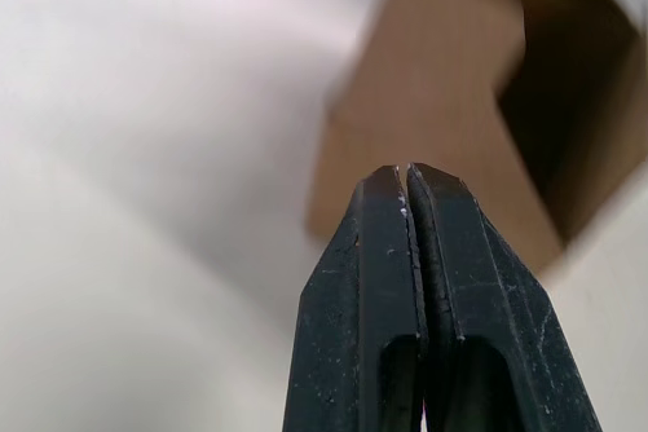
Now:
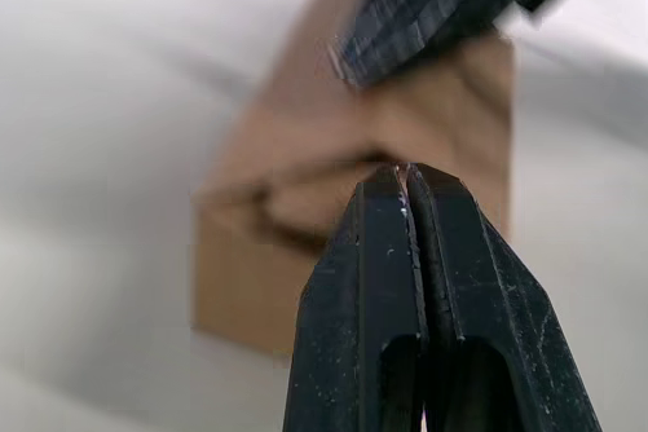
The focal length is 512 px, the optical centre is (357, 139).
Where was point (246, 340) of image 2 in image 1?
hidden
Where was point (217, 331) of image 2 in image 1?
hidden
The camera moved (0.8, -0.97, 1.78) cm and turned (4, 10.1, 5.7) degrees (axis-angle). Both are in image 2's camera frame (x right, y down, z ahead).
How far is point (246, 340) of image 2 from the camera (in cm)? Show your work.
In image 1: hidden, so can't triangulate
Estimated depth ~ 12.7 cm
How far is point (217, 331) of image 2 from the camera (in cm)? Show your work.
In image 1: hidden, so can't triangulate
Estimated depth ~ 12.8 cm
